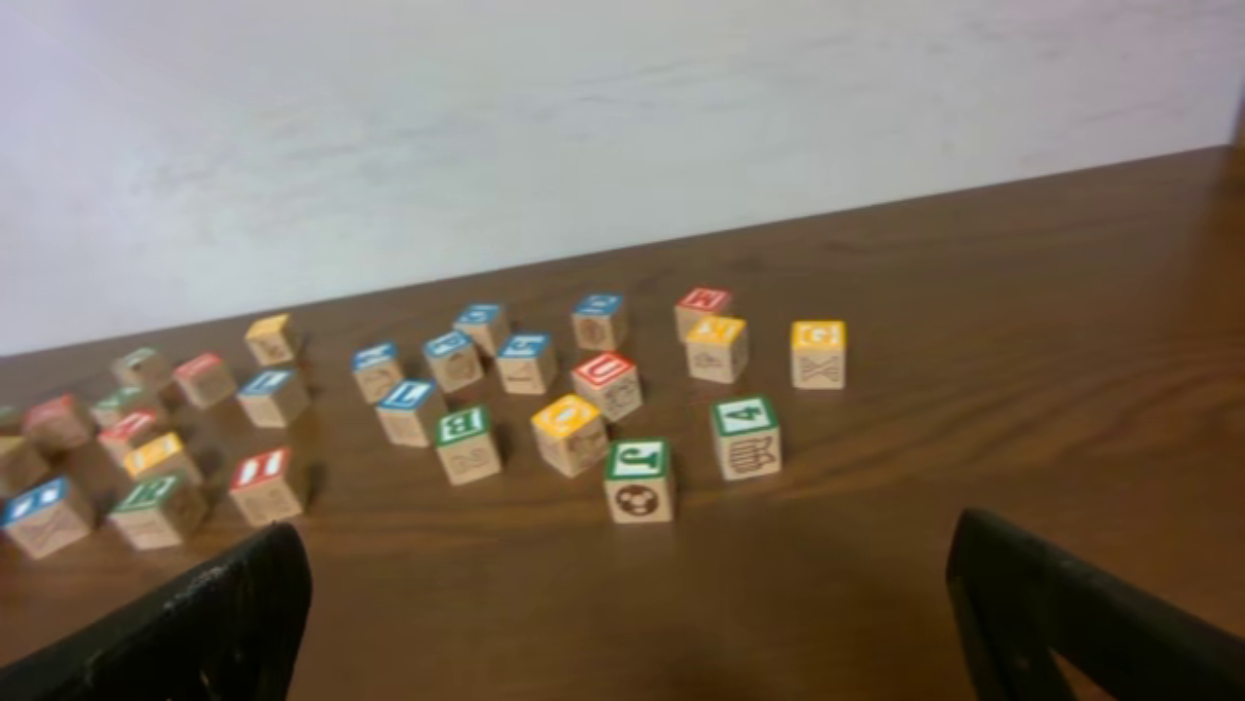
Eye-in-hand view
[request] Could a parallel gripper set to 1.8 cm close around the cube at [746, 419]? (yes/no)
[reply] no
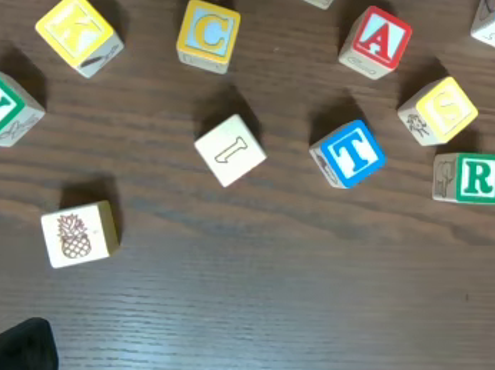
[request] Could a parallel gripper set to 2 cm close around the pineapple block at [80, 233]? (yes/no)
[reply] no
